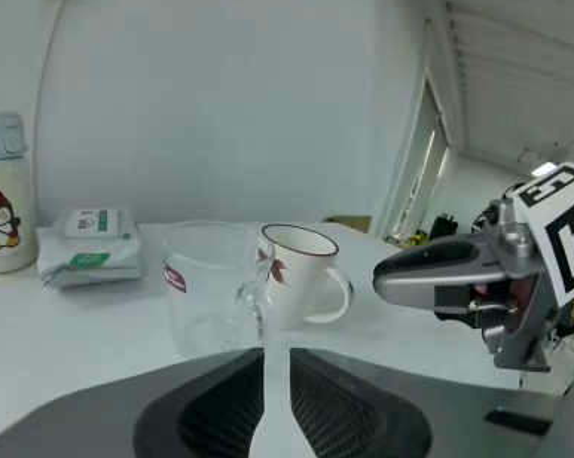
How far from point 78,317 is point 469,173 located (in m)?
5.409

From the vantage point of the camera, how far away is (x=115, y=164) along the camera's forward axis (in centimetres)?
40.0

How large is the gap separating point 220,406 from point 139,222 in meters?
0.534

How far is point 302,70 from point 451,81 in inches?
96.25

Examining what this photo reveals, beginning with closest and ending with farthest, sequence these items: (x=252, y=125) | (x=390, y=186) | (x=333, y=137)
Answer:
1. (x=252, y=125)
2. (x=333, y=137)
3. (x=390, y=186)

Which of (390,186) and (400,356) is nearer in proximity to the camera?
(400,356)

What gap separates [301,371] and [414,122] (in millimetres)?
1905

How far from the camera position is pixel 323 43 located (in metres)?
0.681

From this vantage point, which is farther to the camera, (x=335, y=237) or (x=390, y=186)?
(x=390, y=186)

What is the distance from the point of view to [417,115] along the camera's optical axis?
1.473 meters

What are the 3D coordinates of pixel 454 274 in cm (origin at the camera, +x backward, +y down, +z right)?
(-14.0, 3.1, 12.1)

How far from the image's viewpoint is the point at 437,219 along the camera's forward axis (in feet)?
13.372

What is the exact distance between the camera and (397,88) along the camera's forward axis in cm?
121.9

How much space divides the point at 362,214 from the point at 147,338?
1389 millimetres

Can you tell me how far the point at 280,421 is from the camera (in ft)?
0.421

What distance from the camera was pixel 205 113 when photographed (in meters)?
0.510

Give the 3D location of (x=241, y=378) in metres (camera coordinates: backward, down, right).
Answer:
(-0.079, 0.061, -0.018)

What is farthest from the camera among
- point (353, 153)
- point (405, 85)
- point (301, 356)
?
point (405, 85)

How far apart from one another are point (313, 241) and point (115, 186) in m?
0.455

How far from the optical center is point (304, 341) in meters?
0.213

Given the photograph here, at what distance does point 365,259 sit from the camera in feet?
1.639

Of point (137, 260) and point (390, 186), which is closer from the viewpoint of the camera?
point (137, 260)

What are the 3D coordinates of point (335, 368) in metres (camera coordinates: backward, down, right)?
(-0.075, 0.052, 0.019)
